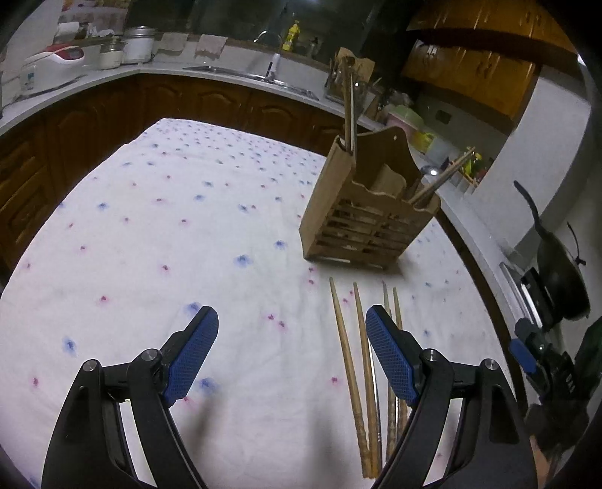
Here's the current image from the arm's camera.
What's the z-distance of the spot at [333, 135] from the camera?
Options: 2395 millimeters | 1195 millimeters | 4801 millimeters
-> 1195 millimeters
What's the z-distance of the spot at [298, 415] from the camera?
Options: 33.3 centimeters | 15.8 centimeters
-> 15.8 centimeters
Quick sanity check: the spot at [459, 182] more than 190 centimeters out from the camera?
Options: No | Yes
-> No
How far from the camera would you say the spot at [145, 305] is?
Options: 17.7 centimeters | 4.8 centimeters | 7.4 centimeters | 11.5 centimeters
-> 17.7 centimeters
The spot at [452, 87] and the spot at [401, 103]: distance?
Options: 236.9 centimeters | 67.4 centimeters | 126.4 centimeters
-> 67.4 centimeters
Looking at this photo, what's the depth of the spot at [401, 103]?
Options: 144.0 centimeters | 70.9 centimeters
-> 144.0 centimeters
